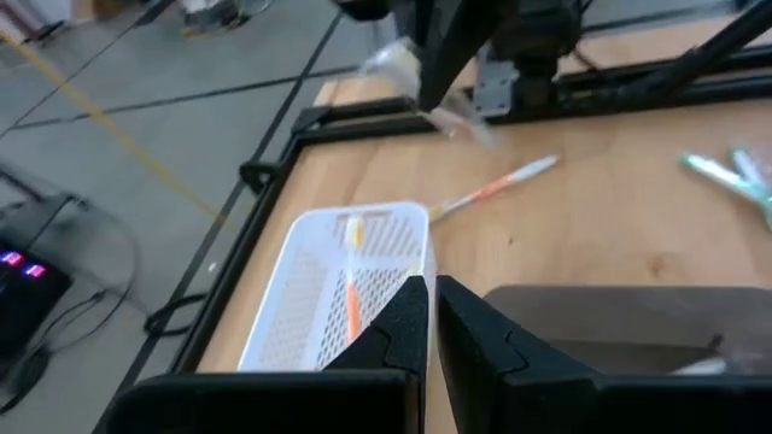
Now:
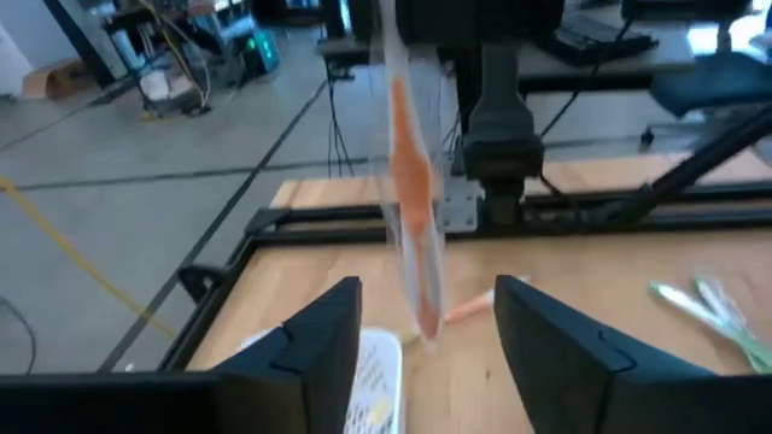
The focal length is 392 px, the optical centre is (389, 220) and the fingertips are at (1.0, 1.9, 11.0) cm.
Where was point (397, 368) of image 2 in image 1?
[424, 234]
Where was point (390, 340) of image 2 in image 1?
[421, 213]
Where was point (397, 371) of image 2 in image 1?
[424, 236]
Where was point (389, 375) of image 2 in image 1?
[420, 241]
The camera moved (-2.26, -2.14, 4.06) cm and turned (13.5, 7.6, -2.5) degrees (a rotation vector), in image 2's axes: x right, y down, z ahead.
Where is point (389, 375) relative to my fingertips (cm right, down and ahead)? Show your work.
In image 1: (420, 241)
Lens distortion: small
Without the rotation = (420, 241) rotated by (-13.5, -7.6, 2.5) degrees = (365, 337)
Disparity in y = 337 - 375 = -38 px
Pixels from centre = 337 - 220 = 117 px
Depth = (focal length * move down - pixels from centre * move ahead) / disparity = (392 * (-2.14) - 117 * 4.06) / (-38) = (-838.88 - 475.02) / (-38) = -1313.9 / (-38) = 34.6 cm
Right of the camera = (x - centre x) * depth / focal length = (389 - 389) * 34.6 / 392 = 0.0 cm
Down from the camera = (y - centre y) * depth / focal length = (375 - 220) * 34.6 / 392 = 13.7 cm
Offset = (right, down, depth) - fingertips = (0.0, 13.7, 34.6) - (1.0, 1.9, 11.0) = (-1.0, 11.8, 23.6) cm
Between the fingers? no
